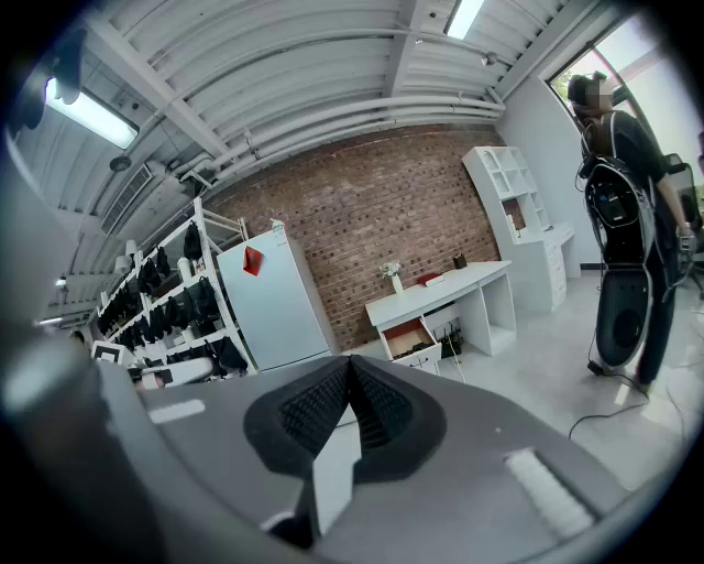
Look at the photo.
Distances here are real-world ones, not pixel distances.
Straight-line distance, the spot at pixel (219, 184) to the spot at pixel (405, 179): 2.11 m.
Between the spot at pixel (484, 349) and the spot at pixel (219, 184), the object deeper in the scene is the spot at pixel (219, 184).
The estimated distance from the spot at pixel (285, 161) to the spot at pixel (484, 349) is 2.80 m.
